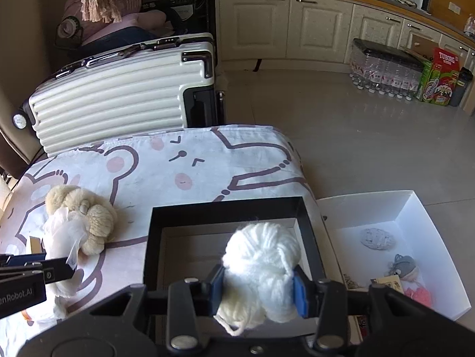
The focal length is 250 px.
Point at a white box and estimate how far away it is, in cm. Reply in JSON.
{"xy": [398, 212], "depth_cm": 55.9}
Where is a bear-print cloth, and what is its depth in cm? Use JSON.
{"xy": [141, 173], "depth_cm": 43.7}
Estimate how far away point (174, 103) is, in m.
0.47
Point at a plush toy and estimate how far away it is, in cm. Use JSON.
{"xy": [98, 211], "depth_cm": 31.6}
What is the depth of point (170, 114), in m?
0.49
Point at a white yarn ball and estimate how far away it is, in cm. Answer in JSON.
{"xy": [262, 255], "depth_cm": 12.9}
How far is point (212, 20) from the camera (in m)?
0.95
